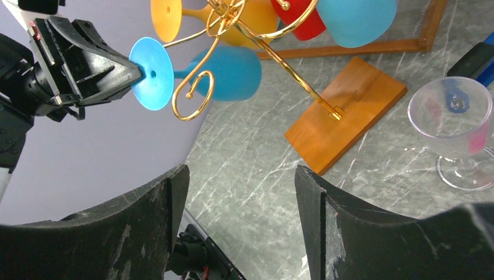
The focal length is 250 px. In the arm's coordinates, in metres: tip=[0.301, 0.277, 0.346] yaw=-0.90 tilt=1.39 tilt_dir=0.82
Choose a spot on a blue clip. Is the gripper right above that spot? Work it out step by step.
Blue clip: pixel (457, 96)
Going straight down, the gripper lands at: (395, 227)
Offset right in the picture ≈ 0.115 m
Offset up in the picture ≈ 0.072 m
Picture right, in the arm's axes = (cos(yaw), sin(yaw)) = (cos(-0.90), sin(-0.90)) = (0.622, -0.783)
Picture up, in the arm's axes = (-sin(yaw), cos(yaw)) = (0.783, 0.622)
Move = offset right × picture right + offset up × picture up = 0.115 × (0.622, -0.783) + 0.072 × (0.783, 0.622) = (0.128, -0.045) m
New position = tip + move = (0.301, 0.277) + (0.128, -0.045) = (0.429, 0.232) m
Distance to move = √(0.128² + (-0.045)²) = 0.136 m
Lined up (within 0.02 m)? 0.136 ≥ 0.02, so no
